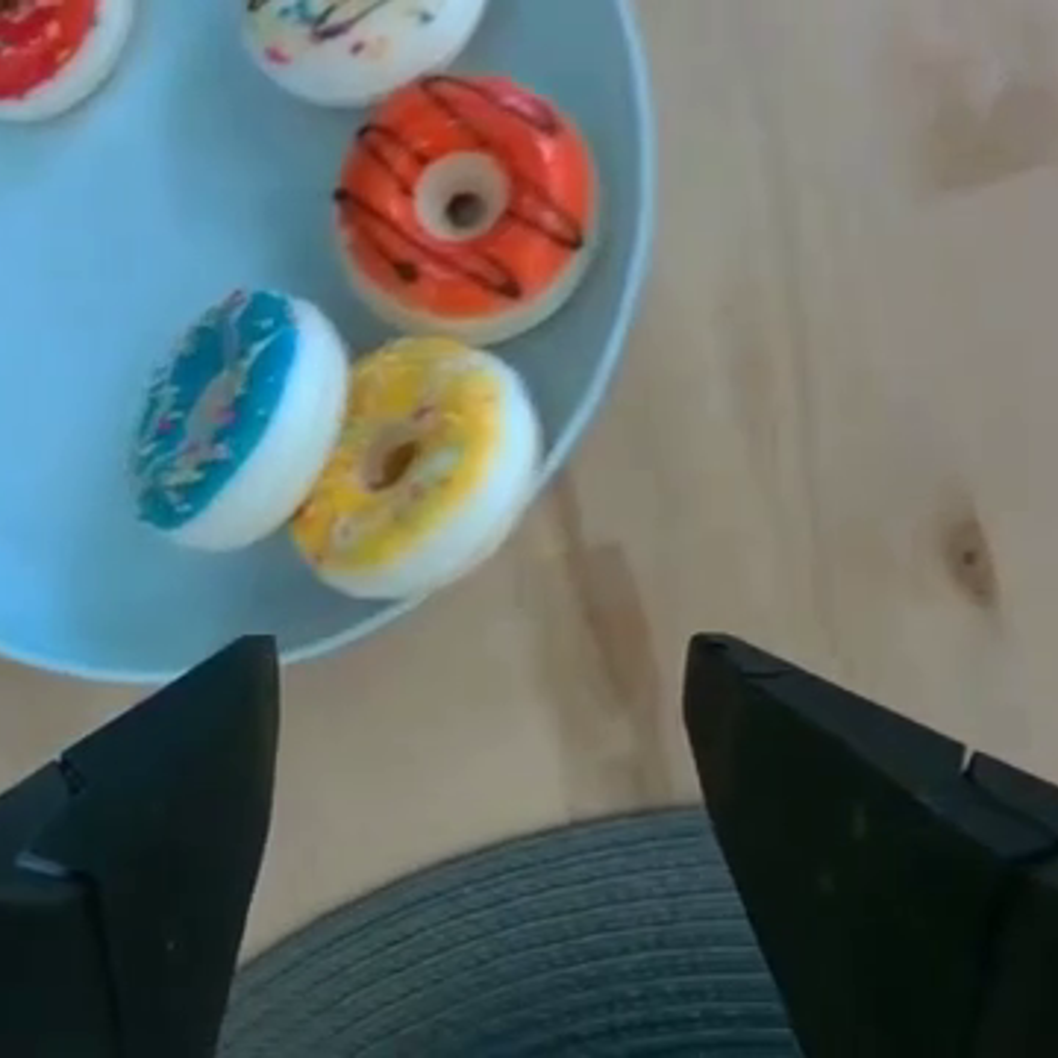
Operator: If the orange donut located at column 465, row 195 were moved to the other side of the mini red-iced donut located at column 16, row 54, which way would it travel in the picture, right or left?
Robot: Left.
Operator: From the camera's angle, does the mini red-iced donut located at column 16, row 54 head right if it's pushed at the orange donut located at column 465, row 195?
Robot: Yes.
